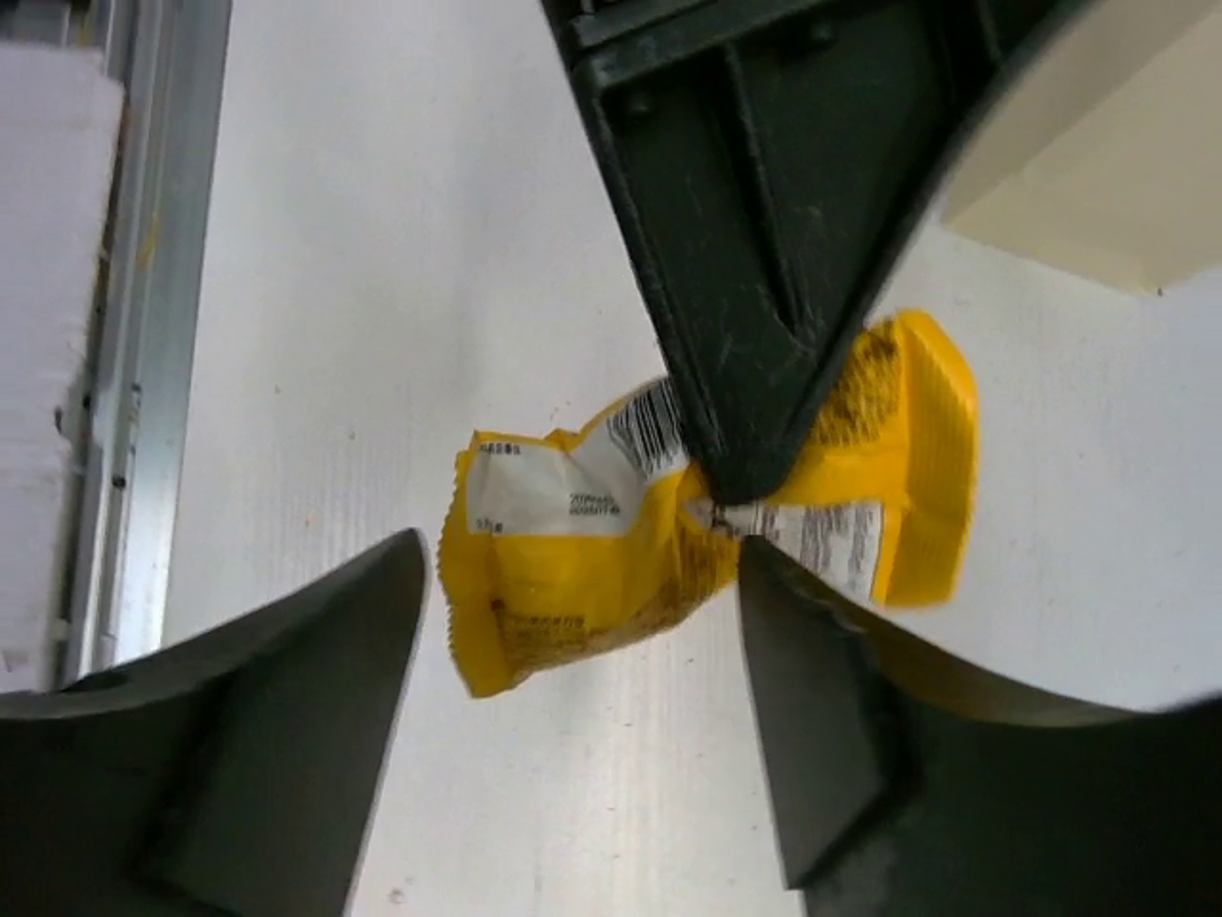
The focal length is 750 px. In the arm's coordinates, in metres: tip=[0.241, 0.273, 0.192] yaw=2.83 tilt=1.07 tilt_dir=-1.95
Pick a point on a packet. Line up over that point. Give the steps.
Packet: at (587, 539)
Where the gripper would land: (580, 553)
Gap right in the image: about 0.001 m
Gap up in the image: about 0.003 m
Image right, in the arm's axes = (cos(yaw), sin(yaw)) = (cos(2.83), sin(2.83)) = (-0.952, 0.307)
Image up, in the arm's axes = (-sin(yaw), cos(yaw)) = (-0.307, -0.952)
Move = gap right * image right + gap up * image up = 0.001 * (-0.952, 0.307) + 0.003 * (-0.307, -0.952) = (-0.002, -0.003) m
New position = tip + move = (0.241, 0.273) + (-0.002, -0.003) = (0.239, 0.270) m
Distance to move = sqrt((-0.002)^2 + (-0.003)^2) = 0.004 m
Lined up before moving (within 0.02 m)? 0.004 < 0.02, so yes
